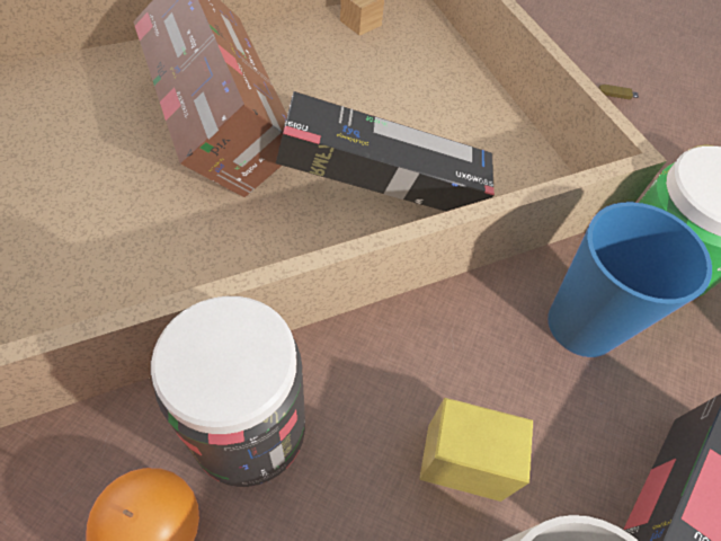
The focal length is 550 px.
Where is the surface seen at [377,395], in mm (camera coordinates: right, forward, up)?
(13, 392, -89)

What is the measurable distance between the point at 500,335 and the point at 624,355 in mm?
97

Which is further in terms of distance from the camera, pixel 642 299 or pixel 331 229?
pixel 331 229

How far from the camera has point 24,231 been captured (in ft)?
1.456

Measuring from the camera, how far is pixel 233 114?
0.401 meters

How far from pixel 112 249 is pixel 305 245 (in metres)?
0.156

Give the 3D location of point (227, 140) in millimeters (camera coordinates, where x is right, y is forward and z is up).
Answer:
(-102, 417, 100)

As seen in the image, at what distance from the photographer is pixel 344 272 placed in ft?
1.233

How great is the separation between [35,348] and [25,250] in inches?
6.12

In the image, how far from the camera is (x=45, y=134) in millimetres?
503

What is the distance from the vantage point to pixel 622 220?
0.377 metres

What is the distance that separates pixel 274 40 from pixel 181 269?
309mm

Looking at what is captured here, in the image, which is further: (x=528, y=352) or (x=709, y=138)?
(x=709, y=138)

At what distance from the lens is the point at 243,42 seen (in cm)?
50.5

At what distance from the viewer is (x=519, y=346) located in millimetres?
421

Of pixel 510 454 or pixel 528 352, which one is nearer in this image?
pixel 510 454

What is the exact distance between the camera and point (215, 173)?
1.444 feet
